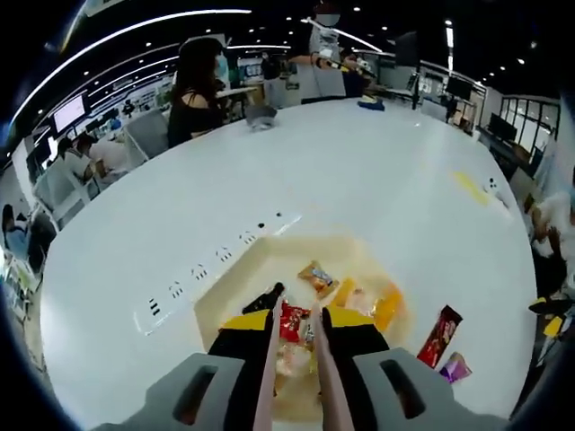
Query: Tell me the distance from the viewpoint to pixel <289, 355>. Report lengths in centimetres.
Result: Approximately 13 cm.
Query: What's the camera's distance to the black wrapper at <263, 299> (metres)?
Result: Roughly 0.19 m.
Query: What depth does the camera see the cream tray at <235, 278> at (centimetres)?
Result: The depth is 20 cm.
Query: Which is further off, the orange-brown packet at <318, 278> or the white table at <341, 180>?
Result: Looks like the white table.
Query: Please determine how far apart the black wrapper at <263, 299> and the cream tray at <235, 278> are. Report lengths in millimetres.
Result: Looks like 39 mm.
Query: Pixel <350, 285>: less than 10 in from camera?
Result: yes
